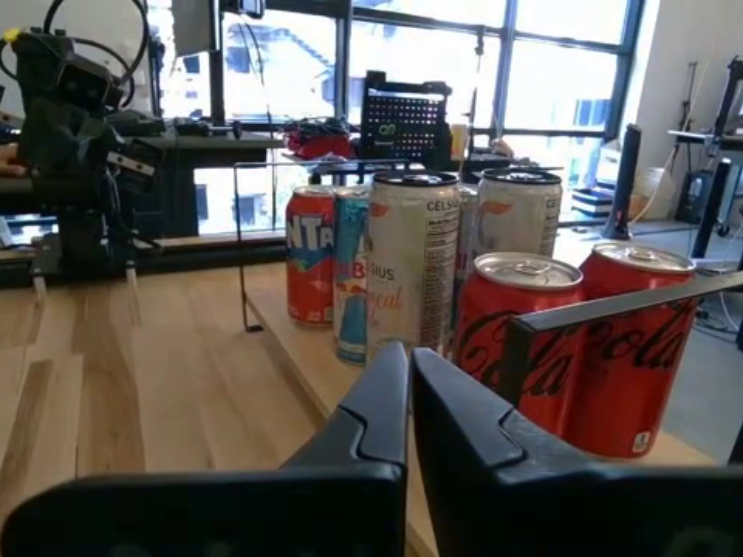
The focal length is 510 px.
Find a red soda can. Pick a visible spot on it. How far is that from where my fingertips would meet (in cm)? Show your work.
Where the fingertips would meet: at (422, 368), depth ~ 10.9 cm
Red soda can: at (311, 201), depth ~ 42.4 cm
Forward = object depth - fingertip depth = 42.4 - 10.9 = 31.5 cm
Right of the fingertips ~ -6.2 cm
Down from the fingertips ~ -8.7 cm
Straight-line distance = sqrt(forward**2 + right**2 + down**2) = sqrt(31.5**2 + (-6.2)**2 + (-8.7)**2) = 33.3 cm
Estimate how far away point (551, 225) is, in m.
0.327
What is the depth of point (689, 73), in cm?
504.4
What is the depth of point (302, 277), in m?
0.444
